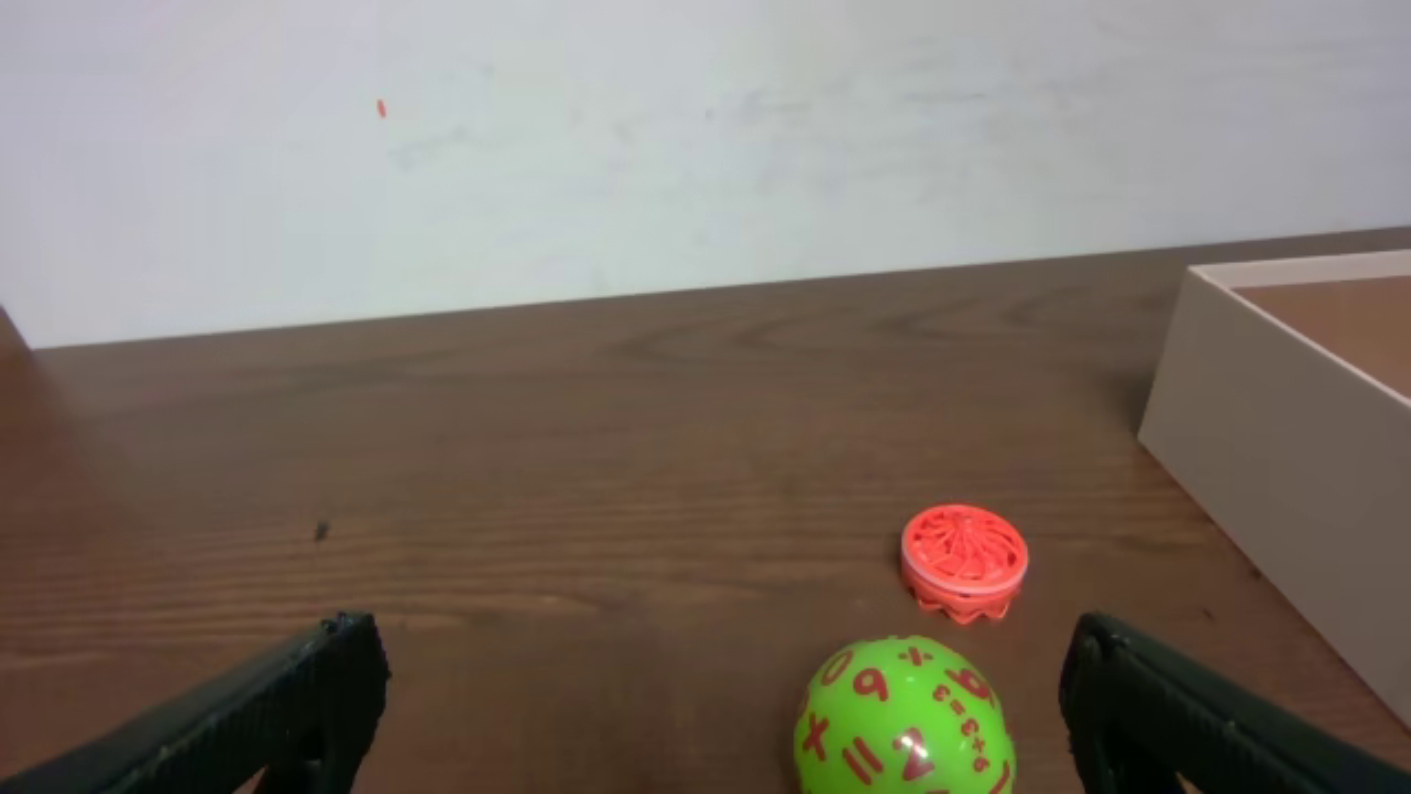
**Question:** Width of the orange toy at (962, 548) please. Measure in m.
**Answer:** approximately 0.050 m

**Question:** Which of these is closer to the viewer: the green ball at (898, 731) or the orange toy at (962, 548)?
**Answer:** the green ball

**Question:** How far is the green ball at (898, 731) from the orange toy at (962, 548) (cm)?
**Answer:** approximately 12.4 cm

